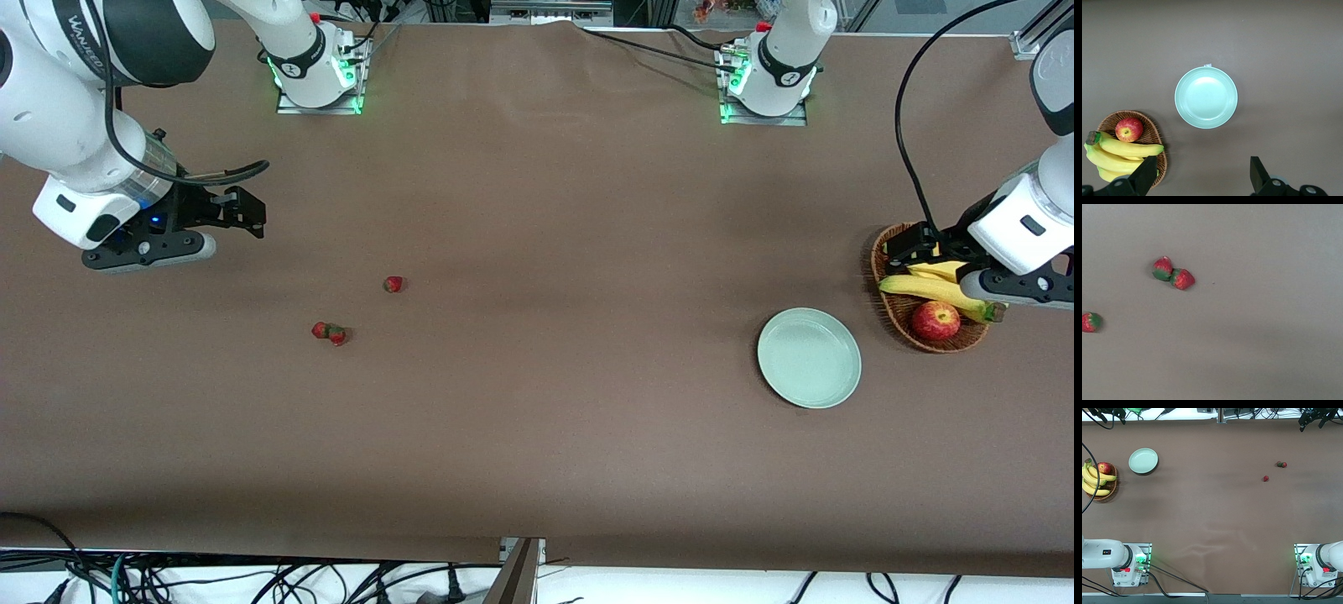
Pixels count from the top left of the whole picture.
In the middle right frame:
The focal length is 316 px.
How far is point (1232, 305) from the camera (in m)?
0.51
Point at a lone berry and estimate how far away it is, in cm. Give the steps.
Pixel: (1089, 322)
Endpoints: (1090, 312), (1090, 333)
Apparent size = 333 - 312 = 21 px
Physical size ≈ 3.2 cm
Distance = focal length · physical size / apparent size = 316 · 3.2 / 21 = 48.2 cm
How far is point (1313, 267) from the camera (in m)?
0.50
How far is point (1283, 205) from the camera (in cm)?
48.2
